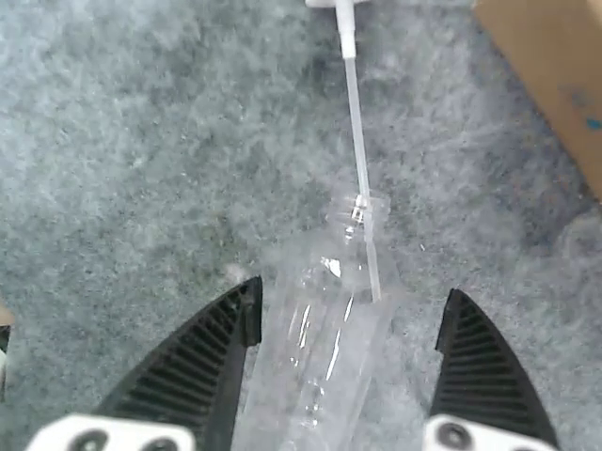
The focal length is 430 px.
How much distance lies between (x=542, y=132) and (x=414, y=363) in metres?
0.106

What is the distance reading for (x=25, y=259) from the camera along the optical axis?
171 mm

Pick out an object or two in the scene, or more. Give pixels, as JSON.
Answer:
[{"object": "clear bottle", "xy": [320, 367]}]

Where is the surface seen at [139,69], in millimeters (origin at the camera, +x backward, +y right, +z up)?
(-151, -55, 54)

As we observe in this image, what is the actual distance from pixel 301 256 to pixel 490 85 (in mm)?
93

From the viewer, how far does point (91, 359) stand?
184mm

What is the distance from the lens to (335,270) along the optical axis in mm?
172

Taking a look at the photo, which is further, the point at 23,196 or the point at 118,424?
the point at 23,196

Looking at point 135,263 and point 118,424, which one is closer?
point 118,424

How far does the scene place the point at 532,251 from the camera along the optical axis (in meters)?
0.170

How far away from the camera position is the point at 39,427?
19.4 cm

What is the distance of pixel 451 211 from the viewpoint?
166mm

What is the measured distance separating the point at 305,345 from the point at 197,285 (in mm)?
52

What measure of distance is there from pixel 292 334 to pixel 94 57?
0.129 m

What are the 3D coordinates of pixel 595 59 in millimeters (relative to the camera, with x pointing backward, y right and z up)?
(-104, 73, 40)

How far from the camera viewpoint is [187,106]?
0.506 feet

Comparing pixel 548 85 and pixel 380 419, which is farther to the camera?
pixel 380 419

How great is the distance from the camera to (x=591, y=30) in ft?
0.323
